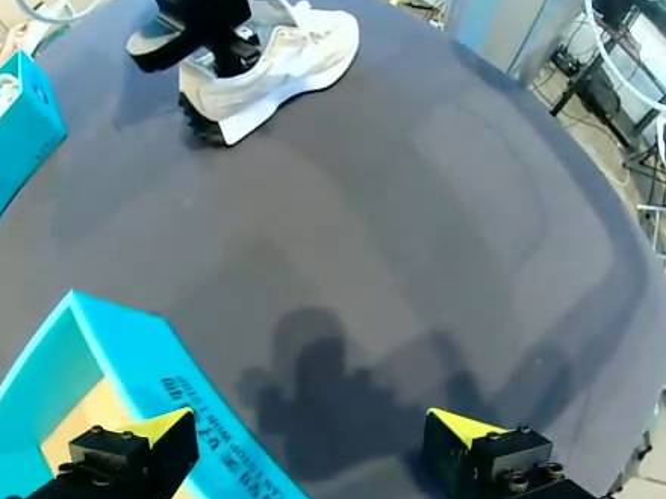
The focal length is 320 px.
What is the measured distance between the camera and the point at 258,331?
0.298 m

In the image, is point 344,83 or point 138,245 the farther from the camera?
point 344,83

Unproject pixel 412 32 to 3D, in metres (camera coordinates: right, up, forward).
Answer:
(0.147, 0.397, 0.469)

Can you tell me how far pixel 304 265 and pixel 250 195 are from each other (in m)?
0.103

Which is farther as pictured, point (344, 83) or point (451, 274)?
point (344, 83)

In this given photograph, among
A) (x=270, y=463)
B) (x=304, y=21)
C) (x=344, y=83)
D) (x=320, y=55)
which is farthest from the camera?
(x=344, y=83)

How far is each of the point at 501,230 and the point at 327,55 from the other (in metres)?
0.309

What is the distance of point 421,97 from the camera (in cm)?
40.7

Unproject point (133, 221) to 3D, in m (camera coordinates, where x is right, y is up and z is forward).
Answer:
(-0.240, 0.042, 0.336)

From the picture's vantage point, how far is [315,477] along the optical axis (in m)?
0.252

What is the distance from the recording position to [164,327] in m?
0.284

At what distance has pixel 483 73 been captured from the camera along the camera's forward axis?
440 mm

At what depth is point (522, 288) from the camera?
322 mm

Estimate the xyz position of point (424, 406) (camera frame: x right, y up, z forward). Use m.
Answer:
(0.093, -0.150, 0.278)

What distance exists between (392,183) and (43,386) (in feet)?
1.381

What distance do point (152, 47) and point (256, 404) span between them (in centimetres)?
34.6

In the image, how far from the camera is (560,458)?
0.254 m

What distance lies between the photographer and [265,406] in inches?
10.80

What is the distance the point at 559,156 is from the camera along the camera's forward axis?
392 millimetres

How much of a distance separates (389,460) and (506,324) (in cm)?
19.0

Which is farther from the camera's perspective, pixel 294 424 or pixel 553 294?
pixel 553 294

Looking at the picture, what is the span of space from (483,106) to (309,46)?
0.859 feet

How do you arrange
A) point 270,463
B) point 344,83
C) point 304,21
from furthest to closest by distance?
point 344,83 → point 304,21 → point 270,463
